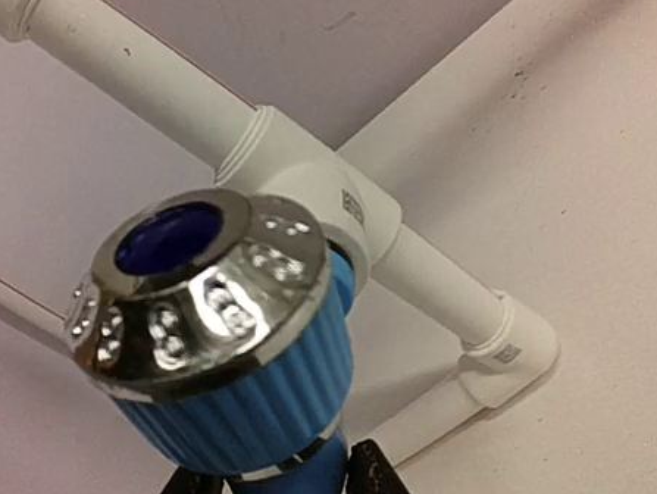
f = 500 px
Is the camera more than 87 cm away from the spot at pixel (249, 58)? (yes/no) no
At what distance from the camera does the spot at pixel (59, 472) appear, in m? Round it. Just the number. 0.45
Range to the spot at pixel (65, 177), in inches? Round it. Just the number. 23
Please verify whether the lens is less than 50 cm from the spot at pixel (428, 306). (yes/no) yes
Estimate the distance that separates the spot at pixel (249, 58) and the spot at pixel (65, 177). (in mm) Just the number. 287
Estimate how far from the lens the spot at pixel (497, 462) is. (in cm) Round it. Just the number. 23
